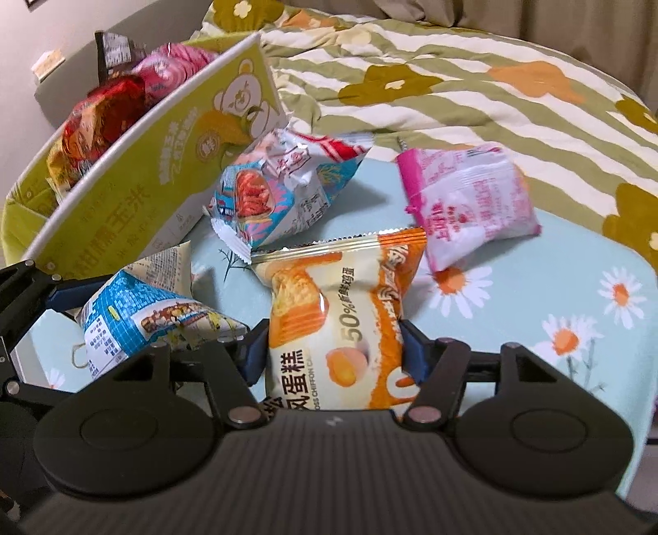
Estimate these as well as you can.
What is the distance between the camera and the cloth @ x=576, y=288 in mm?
~173 mm.
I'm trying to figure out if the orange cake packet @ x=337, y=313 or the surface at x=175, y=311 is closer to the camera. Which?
The orange cake packet @ x=337, y=313.
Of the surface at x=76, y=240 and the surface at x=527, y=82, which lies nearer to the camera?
The surface at x=76, y=240.
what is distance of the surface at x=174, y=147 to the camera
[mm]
~209 mm.
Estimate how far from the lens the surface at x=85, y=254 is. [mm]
~171 mm.
